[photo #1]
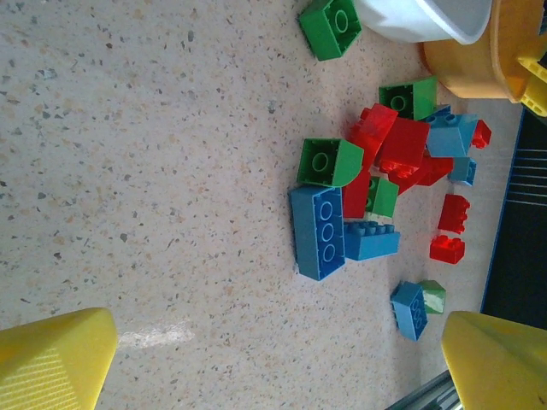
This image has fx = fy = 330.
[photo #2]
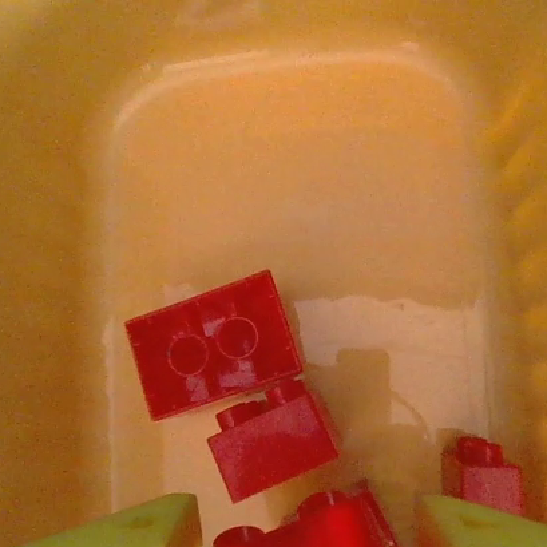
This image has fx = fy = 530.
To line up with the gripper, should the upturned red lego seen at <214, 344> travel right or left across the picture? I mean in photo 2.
Right.

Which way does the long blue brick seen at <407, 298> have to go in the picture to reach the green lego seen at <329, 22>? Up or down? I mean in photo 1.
Up.

